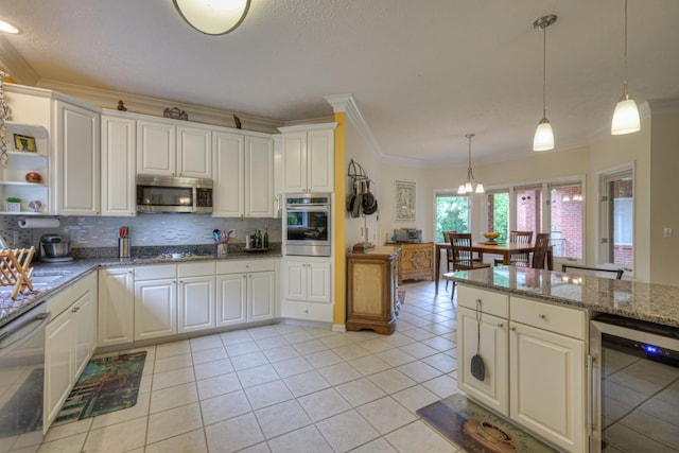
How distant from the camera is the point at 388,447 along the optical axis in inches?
66.1

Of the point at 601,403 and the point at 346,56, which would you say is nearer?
the point at 601,403

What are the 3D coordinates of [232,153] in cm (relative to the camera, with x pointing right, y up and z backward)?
(-130, 89, -358)

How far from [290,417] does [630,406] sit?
1798 mm

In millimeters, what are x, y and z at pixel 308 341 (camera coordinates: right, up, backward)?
(-334, -1222, -3133)

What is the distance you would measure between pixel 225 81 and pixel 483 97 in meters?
2.77

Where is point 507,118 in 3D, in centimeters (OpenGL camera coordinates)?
(224, 144, -391)

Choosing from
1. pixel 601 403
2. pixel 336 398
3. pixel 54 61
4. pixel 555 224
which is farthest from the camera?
pixel 555 224

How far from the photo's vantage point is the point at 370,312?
337 cm

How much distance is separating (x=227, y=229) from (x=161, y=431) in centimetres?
241

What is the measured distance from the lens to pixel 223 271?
329cm

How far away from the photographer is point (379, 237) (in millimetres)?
6074

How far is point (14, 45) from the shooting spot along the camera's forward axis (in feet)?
7.78

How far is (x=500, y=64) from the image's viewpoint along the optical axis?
258cm

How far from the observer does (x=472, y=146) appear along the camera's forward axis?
17.7ft

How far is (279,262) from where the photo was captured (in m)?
3.61

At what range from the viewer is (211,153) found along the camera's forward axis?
3.48m

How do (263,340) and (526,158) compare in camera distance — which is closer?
(263,340)

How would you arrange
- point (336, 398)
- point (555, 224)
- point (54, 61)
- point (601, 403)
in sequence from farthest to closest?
point (555, 224)
point (54, 61)
point (336, 398)
point (601, 403)

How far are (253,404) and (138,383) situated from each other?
3.29ft

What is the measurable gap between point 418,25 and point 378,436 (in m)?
2.74

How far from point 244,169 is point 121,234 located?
4.97 ft

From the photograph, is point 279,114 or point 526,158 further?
point 526,158
